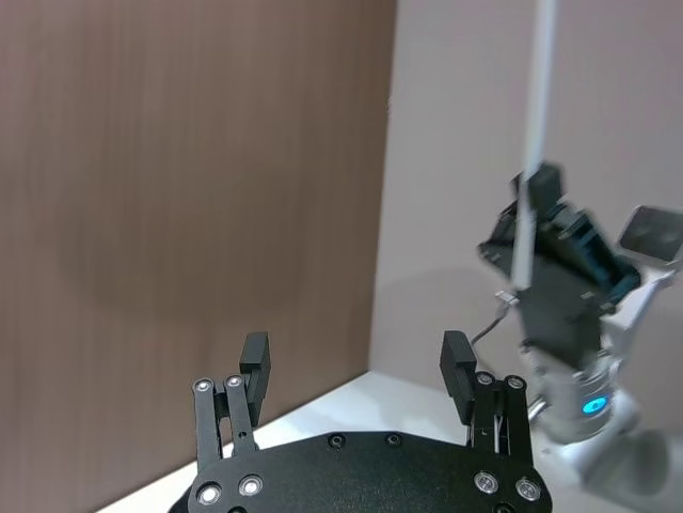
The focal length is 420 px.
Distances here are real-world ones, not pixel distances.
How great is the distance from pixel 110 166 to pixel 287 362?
39.1cm

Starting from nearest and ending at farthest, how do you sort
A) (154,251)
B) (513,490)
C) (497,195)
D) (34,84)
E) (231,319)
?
1. (513,490)
2. (34,84)
3. (154,251)
4. (231,319)
5. (497,195)

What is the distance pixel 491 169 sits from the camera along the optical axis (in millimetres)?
673

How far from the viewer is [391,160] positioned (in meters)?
0.76

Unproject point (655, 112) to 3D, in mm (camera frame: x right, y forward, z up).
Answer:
(401, 529, 185)

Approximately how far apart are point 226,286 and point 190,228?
0.307 ft

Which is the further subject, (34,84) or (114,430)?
(114,430)

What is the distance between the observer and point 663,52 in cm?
52.1

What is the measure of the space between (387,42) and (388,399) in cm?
63.0

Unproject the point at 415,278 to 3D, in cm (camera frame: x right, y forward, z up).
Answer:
(13.4, 75.1, -3.6)

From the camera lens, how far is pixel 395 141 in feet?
2.47

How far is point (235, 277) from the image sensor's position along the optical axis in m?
0.53

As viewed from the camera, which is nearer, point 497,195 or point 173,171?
point 173,171

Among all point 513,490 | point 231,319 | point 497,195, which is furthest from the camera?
point 497,195

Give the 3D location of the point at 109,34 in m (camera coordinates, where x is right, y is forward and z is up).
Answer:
(-0.204, 0.367, 0.197)

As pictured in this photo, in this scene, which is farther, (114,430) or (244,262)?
(244,262)

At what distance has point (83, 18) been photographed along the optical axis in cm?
34.8

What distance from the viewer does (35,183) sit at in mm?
337

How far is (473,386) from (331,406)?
554mm

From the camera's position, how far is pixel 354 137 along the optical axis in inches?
28.17

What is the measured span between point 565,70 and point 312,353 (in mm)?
579

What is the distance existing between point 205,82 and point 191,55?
0.097 ft

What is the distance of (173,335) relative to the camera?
0.47 meters
